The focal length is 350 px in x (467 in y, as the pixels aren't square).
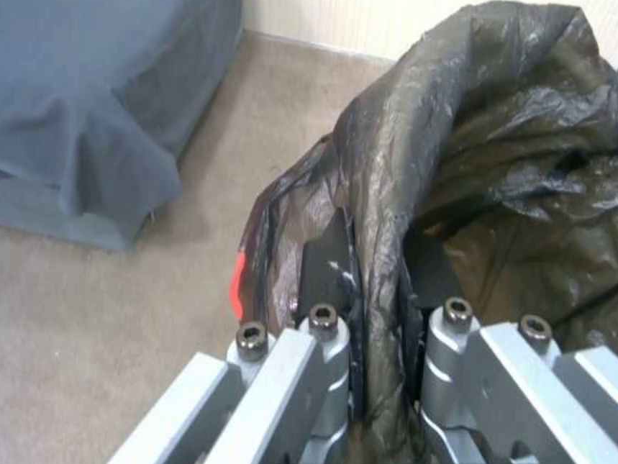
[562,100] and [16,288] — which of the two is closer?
[562,100]

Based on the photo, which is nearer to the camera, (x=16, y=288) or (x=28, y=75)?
(x=28, y=75)

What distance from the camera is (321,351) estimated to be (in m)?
0.089

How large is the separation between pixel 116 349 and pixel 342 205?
560 millimetres

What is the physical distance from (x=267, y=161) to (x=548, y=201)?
714mm

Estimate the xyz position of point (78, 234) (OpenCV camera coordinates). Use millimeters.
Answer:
(-426, 3, 668)

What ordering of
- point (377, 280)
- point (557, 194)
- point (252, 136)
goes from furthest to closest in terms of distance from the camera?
1. point (252, 136)
2. point (557, 194)
3. point (377, 280)

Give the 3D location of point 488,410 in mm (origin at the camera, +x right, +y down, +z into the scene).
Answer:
(42, 31, 81)

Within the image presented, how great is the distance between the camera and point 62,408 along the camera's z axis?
52.5 centimetres

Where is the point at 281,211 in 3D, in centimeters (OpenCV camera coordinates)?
(-1.3, -0.7, 17.5)

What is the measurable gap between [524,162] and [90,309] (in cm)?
66.5

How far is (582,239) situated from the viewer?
0.198 meters

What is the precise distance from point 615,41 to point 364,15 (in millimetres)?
758

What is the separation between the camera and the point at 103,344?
0.585m

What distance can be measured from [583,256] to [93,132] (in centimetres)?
54.1

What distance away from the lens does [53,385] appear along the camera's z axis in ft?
1.784

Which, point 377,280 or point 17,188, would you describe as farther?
point 17,188

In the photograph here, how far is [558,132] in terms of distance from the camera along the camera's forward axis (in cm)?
17.8

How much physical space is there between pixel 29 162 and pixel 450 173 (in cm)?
54.8

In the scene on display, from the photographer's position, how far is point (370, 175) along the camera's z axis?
4.75 inches

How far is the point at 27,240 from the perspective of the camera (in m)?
0.687

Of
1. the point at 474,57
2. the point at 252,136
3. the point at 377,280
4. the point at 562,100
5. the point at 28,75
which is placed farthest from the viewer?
the point at 252,136

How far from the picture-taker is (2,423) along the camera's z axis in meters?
0.510
